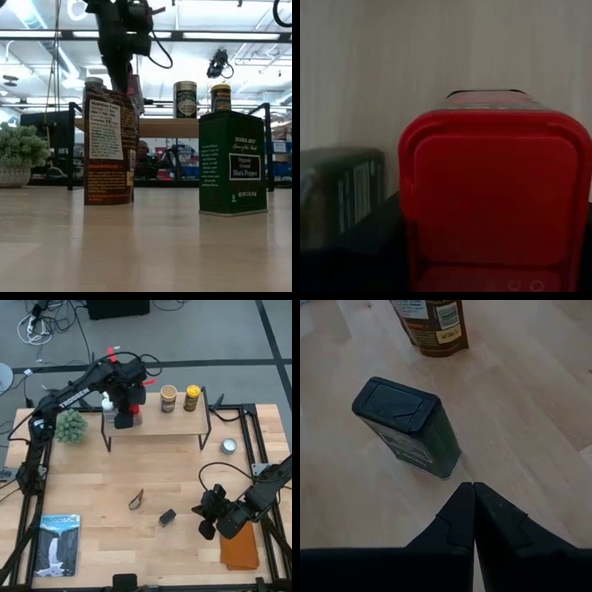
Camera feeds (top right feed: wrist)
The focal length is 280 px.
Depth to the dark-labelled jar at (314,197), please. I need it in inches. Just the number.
3.8
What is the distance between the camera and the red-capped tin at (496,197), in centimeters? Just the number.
6.7
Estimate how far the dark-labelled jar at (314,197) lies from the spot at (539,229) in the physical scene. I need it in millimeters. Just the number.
72
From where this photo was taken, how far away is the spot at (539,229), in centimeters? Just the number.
6.8
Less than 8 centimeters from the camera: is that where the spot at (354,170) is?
no
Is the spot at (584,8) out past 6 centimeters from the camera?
yes
